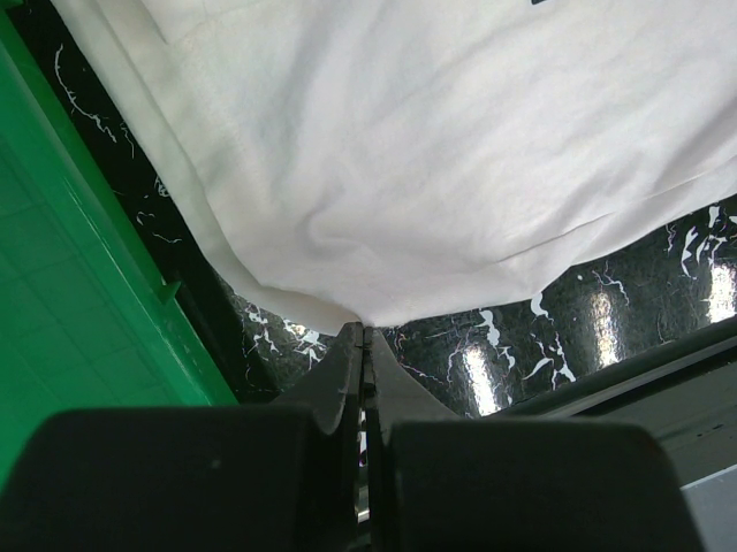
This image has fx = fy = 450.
Prompt: camera-to-white cloth at x=438, y=161 minus camera-to-point at x=53, y=197? Roughly is fine.
Response: About 82 millimetres.

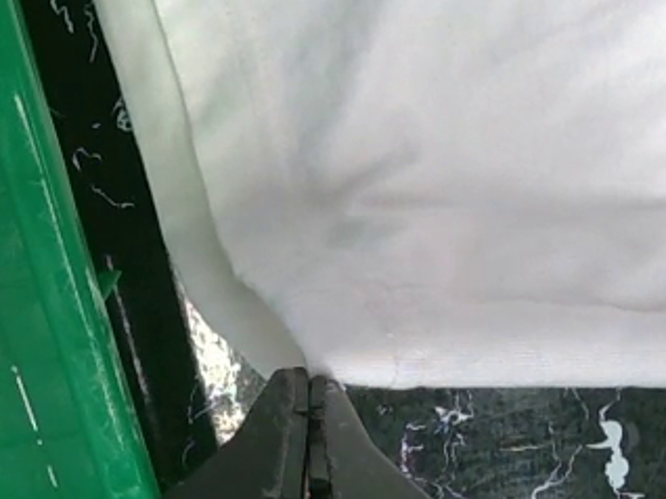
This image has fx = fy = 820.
Prompt: camera-to-point at x=576, y=435 minus camera-to-point at x=72, y=47? Roughly is fine.
Response: About 52 millimetres.

